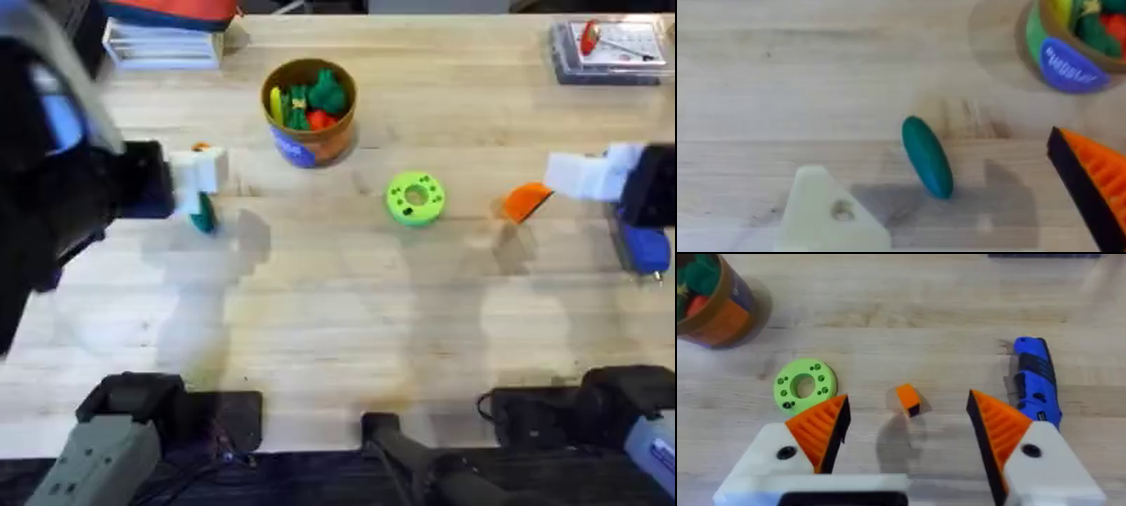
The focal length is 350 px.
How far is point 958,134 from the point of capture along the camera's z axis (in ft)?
1.23

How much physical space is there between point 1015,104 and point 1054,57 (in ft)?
0.22

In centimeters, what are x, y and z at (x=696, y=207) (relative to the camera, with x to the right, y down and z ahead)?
(-21.1, 8.4, 35.0)

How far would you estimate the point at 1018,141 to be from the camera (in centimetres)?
37.5

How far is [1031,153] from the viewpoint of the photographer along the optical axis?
37.1 centimetres

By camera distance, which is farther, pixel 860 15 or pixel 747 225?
pixel 860 15

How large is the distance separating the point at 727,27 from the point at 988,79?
12.28 inches

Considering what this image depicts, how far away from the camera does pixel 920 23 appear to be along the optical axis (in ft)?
1.35

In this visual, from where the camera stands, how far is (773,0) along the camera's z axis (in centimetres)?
41.9

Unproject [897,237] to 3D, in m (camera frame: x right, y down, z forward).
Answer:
(-0.004, 0.111, 0.346)

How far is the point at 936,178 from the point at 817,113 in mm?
149

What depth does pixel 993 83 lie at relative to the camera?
1.288 feet

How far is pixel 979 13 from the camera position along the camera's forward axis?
41.9cm

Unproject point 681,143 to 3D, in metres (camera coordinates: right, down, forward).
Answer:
(-0.238, 0.019, 0.367)

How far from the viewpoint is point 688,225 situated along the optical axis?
345 millimetres

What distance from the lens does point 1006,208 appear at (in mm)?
356

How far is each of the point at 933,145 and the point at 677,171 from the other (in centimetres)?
27.0

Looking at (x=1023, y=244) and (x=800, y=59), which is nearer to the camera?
(x=1023, y=244)

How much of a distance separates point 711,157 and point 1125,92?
1.489ft

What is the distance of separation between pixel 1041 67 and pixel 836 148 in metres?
0.23

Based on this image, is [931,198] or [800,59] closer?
[931,198]
